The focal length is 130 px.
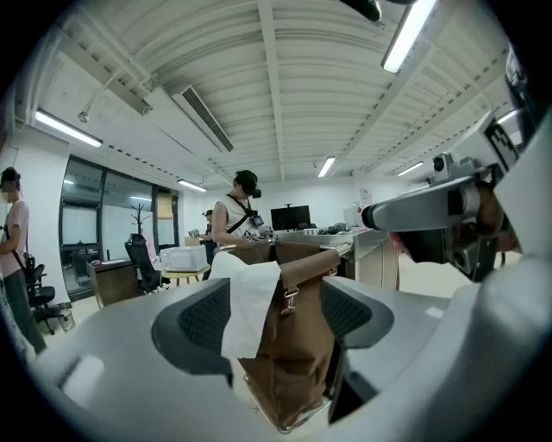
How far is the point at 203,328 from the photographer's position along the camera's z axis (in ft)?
0.180
